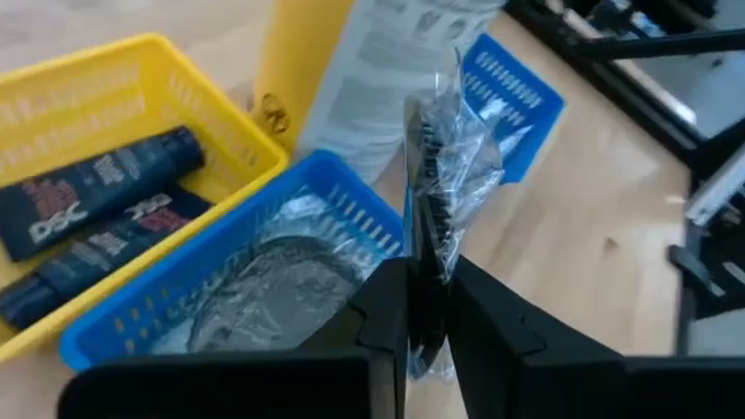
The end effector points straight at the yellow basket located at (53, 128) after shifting 187 mm left and 16 mm up.
